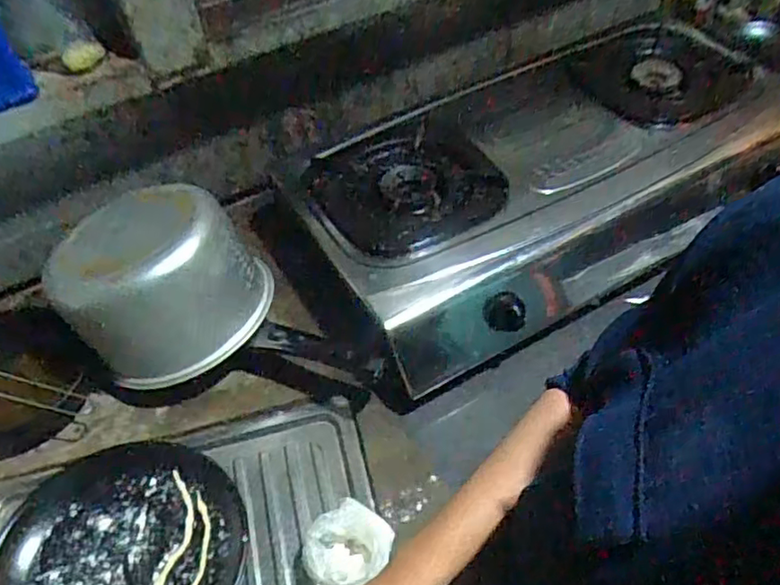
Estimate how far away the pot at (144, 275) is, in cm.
75.4
